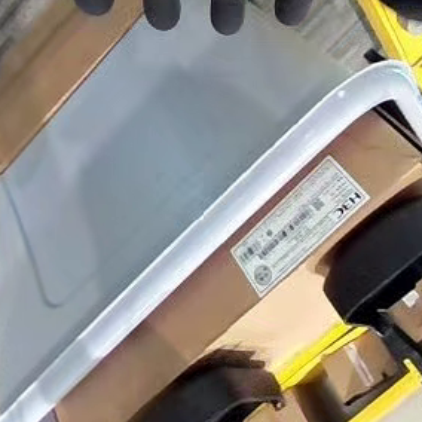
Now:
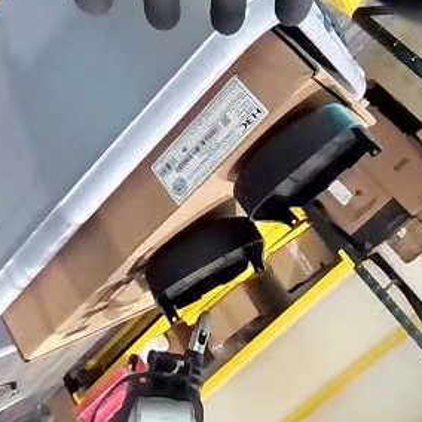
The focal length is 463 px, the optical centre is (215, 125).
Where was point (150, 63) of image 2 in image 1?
[237, 140]
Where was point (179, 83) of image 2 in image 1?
[268, 162]
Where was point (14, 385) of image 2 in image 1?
out of view
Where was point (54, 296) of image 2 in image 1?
[116, 389]
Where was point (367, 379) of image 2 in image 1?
out of view
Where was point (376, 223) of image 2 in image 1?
out of view
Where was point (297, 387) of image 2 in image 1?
out of view
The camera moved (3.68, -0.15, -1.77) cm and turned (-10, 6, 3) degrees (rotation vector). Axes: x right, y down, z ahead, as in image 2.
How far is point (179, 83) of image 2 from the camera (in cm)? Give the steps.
Match in image 1: (268, 162)
Lens distortion: small
Without the rotation = (268, 162) rotated by (10, -6, -3) degrees = (219, 79)
Disparity in x = 219 - 179 = 40 px
Pixels from centre = 219 - 215 = 4 px
Depth = (focal length × move right - pixels from centre × move ahead) / disparity = (463 × 3.68 - 4 × (-1.77)) / 40 = (1703.84 - (-7.08)) / 40 = 1710.92 / 40 = 42.8 cm
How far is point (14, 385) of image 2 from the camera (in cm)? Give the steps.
Match in image 1: out of view, so can't triangulate
Depth by eye ≈ 225.0 cm
